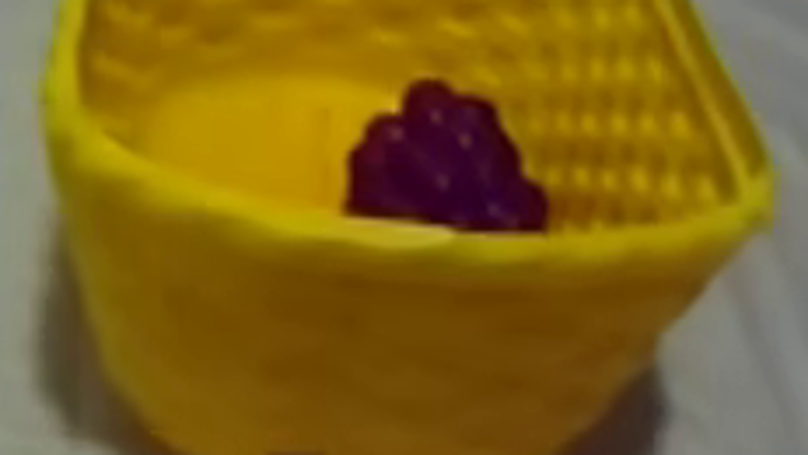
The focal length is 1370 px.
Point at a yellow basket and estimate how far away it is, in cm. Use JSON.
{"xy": [393, 334], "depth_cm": 29.2}
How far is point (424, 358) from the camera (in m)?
0.300
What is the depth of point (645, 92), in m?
0.404
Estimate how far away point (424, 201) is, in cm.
39.0
